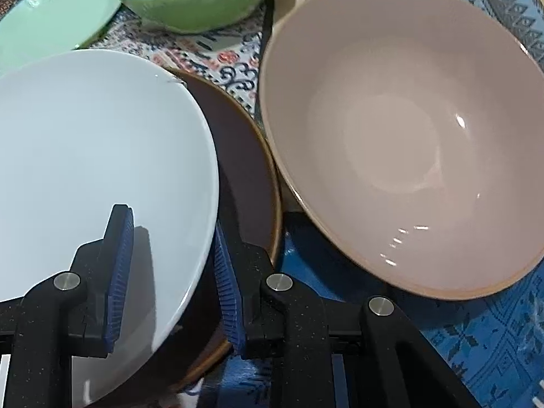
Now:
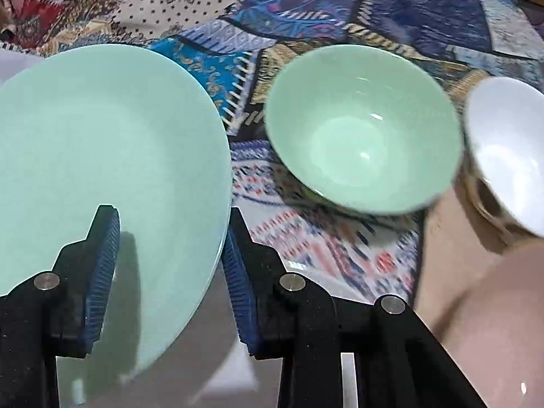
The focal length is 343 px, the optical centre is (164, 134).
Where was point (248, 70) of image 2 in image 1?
out of view
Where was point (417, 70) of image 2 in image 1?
out of view
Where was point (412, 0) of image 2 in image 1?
out of view
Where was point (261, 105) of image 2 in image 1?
out of view
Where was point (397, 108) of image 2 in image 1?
out of view
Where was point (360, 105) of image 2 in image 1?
out of view
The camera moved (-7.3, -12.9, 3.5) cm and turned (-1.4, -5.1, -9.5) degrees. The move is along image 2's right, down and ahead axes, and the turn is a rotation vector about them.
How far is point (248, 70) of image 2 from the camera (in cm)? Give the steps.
In image 1: out of view, so can't triangulate
Depth by eye ≈ 32.4 cm
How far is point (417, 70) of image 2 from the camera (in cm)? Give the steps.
In image 1: out of view, so can't triangulate
Depth by eye ≈ 20.7 cm
